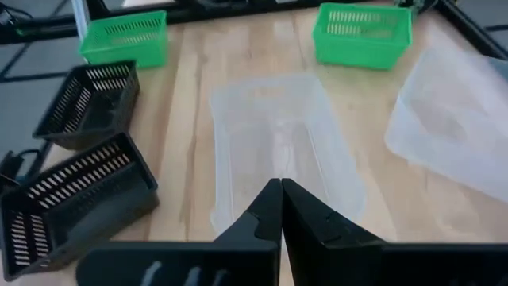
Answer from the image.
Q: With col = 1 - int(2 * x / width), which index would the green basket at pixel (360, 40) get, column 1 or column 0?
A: column 0
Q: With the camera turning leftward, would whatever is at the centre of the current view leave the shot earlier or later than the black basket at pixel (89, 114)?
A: earlier
